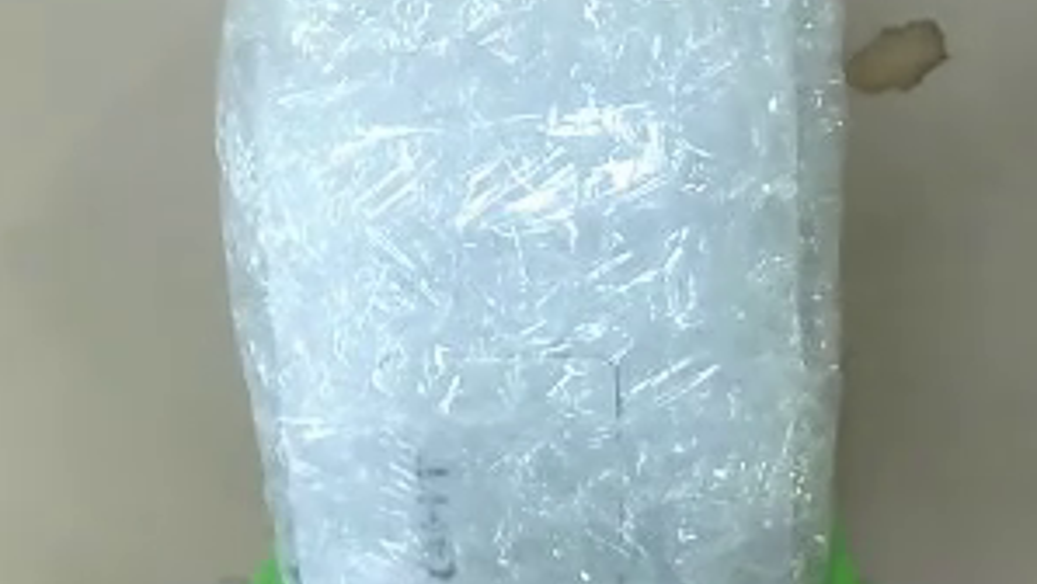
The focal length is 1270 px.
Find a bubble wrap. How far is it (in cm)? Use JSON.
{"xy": [534, 95], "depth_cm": 9.7}
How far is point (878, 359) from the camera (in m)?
0.191
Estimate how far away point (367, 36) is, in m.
0.097
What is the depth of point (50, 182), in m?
0.213
